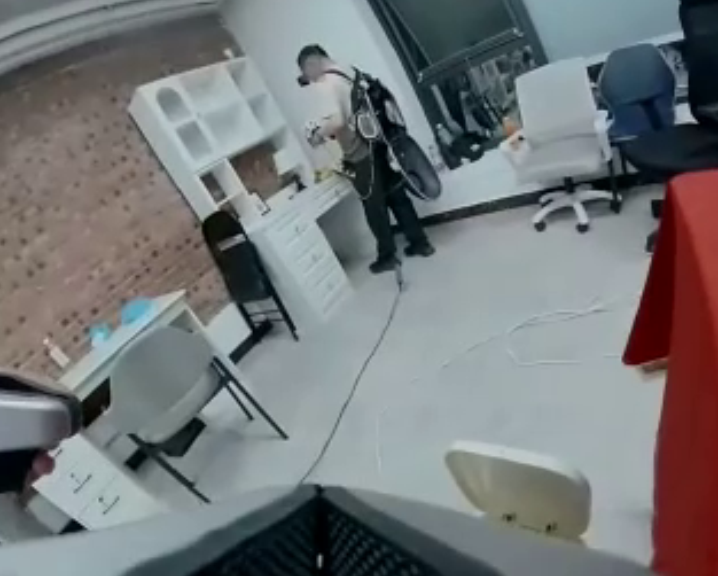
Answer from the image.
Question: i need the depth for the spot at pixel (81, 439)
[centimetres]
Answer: 117.7 centimetres.

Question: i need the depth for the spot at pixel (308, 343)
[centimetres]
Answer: 213.5 centimetres.

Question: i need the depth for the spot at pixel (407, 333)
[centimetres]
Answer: 173.9 centimetres.

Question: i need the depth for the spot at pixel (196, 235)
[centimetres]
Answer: 227.3 centimetres.

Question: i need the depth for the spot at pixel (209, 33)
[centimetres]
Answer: 242.4 centimetres.

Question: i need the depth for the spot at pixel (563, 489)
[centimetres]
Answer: 32.0 centimetres.

